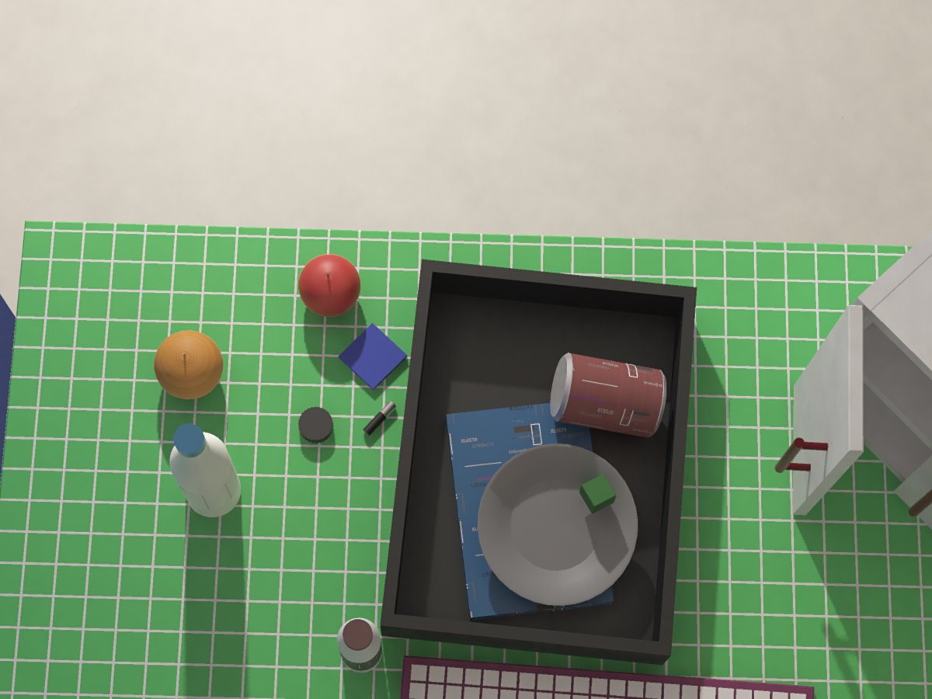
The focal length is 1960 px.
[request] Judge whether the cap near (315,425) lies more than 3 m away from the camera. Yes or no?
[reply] No.
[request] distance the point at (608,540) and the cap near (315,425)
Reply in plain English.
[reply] Around 0.34 m.
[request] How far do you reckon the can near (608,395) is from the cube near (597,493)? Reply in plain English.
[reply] That's roughly 0.10 m.
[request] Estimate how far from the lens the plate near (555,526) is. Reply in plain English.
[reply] Its depth is about 2.08 m.
